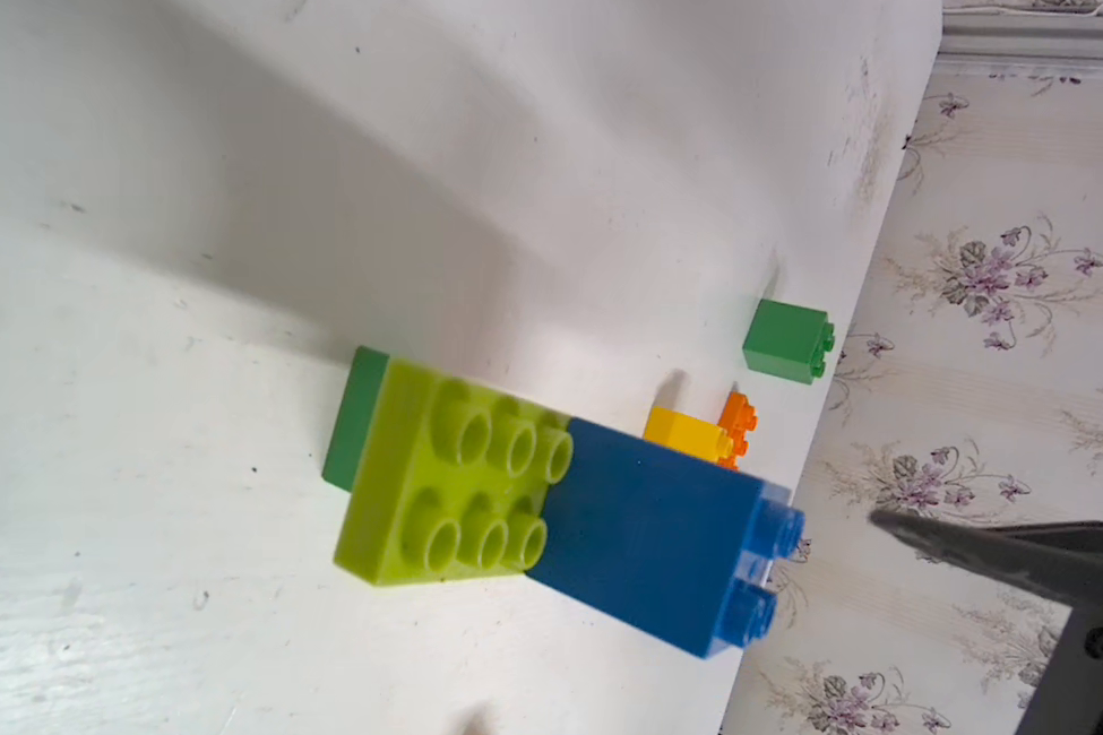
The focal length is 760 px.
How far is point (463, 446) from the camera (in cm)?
11.8
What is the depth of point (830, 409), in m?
0.841
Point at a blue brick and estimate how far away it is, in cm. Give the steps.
Location: (672, 529)
Endpoints: (636, 626), (692, 457)
Span in pixels = √((692 - 636)² + (626 - 457)²) = 178 px
Physical span ≈ 3.1 cm
Depth = focal length × physical span / span in pixels = 760 × 3.1 / 178 = 13.2 cm
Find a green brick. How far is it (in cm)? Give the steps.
Location: (468, 455)
Endpoints: (429, 581), (485, 388)
Span in pixels = √((485 - 429)² + (581 - 388)²) = 201 px
Physical span ≈ 2.9 cm
Depth = focal length × physical span / span in pixels = 760 × 2.9 / 201 = 11.0 cm
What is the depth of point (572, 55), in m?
0.218
